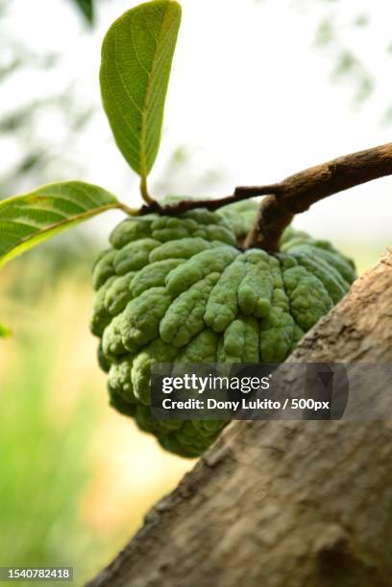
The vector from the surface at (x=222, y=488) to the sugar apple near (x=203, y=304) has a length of 75 millimetres.
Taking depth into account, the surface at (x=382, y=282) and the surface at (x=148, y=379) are 79 millimetres apart.
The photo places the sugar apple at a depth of 315 millimetres.
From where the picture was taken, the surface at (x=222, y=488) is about 253 millimetres away.
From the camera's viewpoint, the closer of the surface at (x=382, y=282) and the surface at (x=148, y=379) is the surface at (x=382, y=282).
